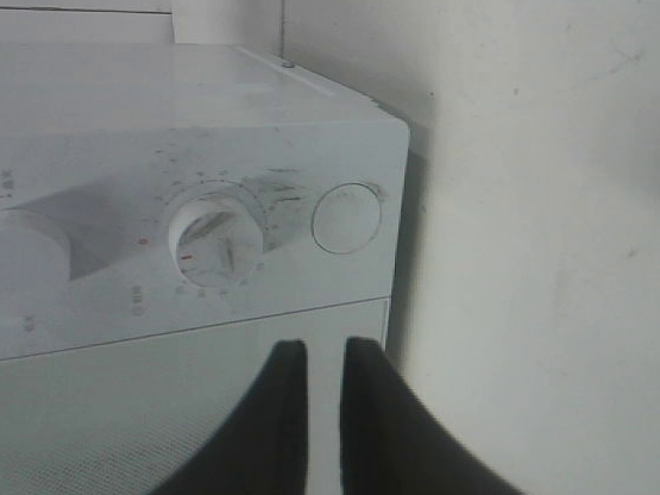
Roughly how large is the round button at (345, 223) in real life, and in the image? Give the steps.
True size ≈ 3.5 cm
Edge pixels: (345, 183), (345, 254)
Size in the image = 254 - 183 = 71 px
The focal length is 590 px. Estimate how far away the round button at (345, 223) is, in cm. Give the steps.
Distance from the camera = focal length × true size / size in the image = 590 × 3.5 / 71 = 29.1 cm
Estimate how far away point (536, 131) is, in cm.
22.1
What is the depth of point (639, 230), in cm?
18.3
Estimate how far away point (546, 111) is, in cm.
21.5
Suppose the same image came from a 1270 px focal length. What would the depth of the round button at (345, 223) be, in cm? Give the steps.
Distance from the camera = focal length × true size / size in the image = 1270 × 3.5 / 71 = 62.6 cm
